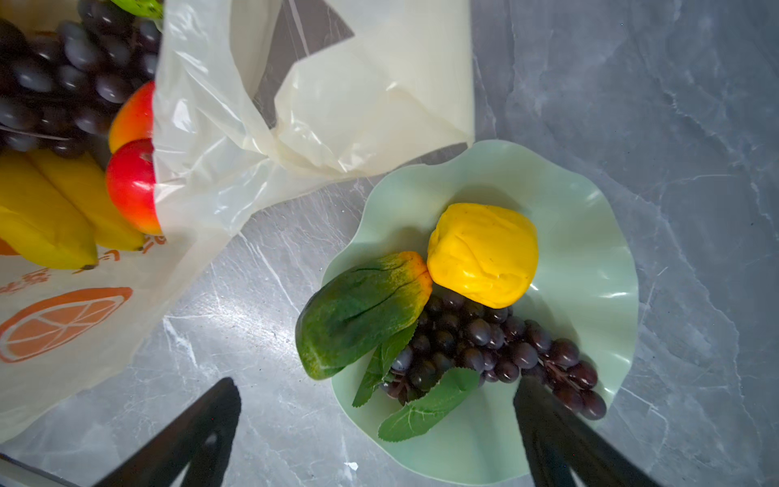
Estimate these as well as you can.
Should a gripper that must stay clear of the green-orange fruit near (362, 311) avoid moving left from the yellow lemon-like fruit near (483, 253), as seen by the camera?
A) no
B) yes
B

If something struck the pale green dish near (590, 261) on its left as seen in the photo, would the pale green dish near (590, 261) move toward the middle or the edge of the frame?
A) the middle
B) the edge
B

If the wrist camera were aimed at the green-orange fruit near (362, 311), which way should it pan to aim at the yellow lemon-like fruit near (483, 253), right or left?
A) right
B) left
A

